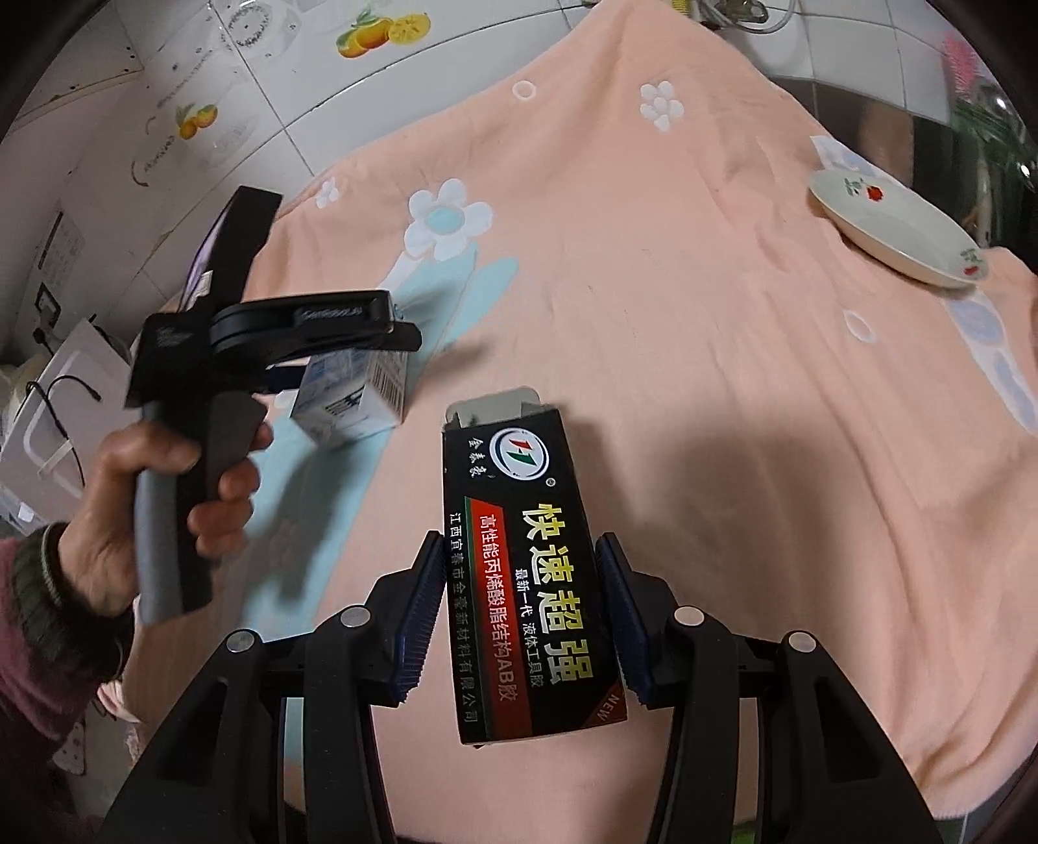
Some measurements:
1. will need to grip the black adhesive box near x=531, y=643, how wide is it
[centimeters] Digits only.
4.0
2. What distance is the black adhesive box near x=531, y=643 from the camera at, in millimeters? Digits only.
91
